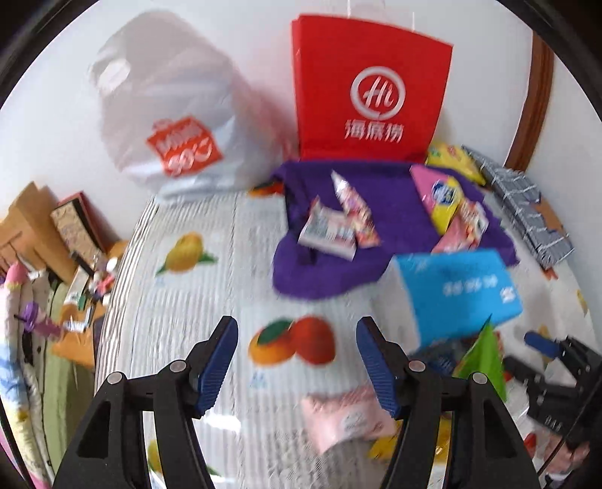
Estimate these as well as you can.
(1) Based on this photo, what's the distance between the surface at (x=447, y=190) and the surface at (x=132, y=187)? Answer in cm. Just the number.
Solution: 63.7
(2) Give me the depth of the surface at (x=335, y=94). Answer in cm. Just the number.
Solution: 25.5
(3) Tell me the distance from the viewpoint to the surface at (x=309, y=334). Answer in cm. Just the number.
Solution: 21.5
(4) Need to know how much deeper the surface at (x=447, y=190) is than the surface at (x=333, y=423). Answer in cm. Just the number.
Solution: 10.6
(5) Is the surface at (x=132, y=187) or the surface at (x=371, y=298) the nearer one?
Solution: surface at (x=371, y=298)
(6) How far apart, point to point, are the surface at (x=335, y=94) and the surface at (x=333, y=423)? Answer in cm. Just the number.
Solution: 37.7
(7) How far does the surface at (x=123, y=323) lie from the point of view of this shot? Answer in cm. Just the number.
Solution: 21.7
